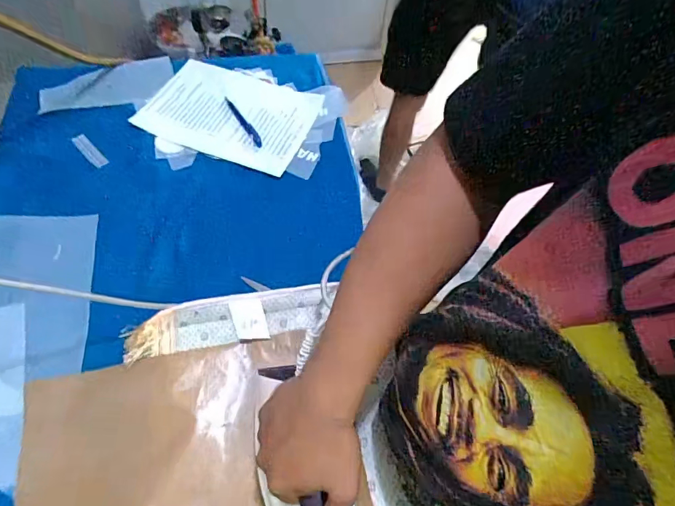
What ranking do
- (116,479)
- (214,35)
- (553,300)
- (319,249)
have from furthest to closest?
(214,35)
(319,249)
(116,479)
(553,300)

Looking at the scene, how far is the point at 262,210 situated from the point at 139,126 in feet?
0.872

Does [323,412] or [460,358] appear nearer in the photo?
[460,358]

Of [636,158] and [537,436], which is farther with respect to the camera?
[537,436]

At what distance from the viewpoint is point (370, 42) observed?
7.043 ft

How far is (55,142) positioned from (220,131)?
0.959ft

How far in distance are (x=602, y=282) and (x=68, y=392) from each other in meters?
0.580

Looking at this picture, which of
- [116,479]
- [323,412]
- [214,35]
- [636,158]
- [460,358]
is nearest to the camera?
[636,158]

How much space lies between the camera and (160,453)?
51.3cm

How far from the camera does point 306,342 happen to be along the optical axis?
16.38 inches

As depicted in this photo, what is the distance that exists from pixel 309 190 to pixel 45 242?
17.00 inches

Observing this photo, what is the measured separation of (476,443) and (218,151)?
62.4 centimetres

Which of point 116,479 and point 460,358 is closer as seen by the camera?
point 460,358

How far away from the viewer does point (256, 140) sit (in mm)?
754

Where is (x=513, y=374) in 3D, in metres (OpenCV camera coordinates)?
(0.105, 0.074, 0.260)

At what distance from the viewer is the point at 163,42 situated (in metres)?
1.769

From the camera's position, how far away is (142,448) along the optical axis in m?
0.513

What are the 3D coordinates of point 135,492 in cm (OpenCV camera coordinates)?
(-24.6, 29.2, 48.8)

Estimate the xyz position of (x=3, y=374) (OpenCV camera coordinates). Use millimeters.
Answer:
(-437, 158, 520)

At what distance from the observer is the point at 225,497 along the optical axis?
19.26 inches

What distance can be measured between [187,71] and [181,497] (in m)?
0.738

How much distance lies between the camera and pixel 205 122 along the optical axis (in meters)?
0.769

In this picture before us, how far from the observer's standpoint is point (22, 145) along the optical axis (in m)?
0.729
